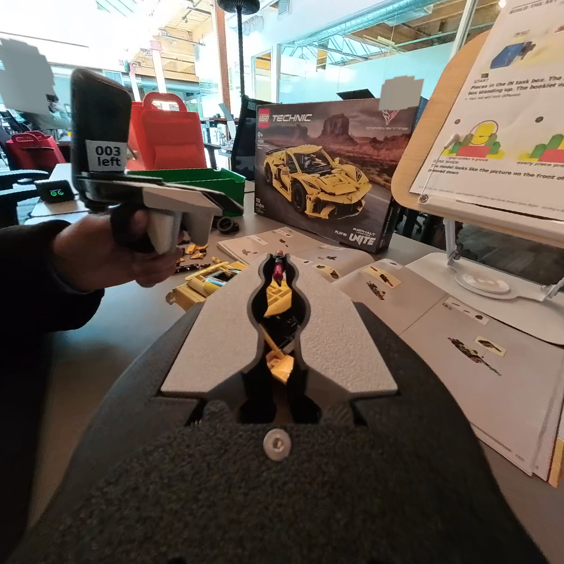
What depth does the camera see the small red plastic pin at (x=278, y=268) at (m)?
0.134
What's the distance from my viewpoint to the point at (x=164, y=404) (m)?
0.061
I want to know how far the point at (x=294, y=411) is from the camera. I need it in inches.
8.2
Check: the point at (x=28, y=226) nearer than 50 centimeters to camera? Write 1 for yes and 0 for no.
1
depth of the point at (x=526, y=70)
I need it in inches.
11.1
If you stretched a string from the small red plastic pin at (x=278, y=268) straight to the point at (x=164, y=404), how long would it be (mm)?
88
